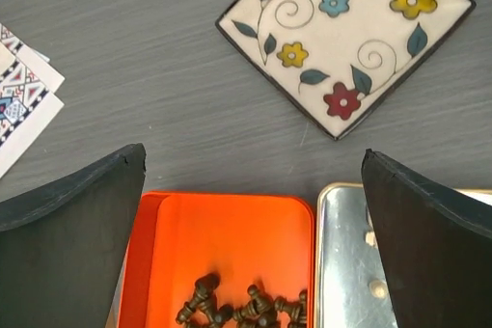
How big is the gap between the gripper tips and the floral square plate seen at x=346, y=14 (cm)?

32.6

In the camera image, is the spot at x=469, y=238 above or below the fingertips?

below

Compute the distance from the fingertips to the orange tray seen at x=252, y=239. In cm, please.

27.5

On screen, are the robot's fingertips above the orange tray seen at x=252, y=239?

yes

